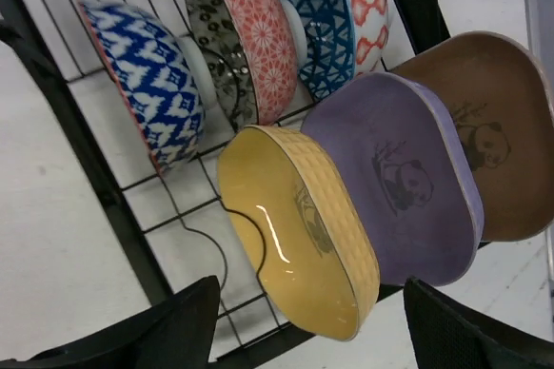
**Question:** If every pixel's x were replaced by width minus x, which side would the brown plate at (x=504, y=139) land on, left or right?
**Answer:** Left

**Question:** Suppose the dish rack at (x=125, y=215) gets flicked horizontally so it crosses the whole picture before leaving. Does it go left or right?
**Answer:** Right

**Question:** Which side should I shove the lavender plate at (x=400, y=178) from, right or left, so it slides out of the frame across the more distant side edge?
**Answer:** Right

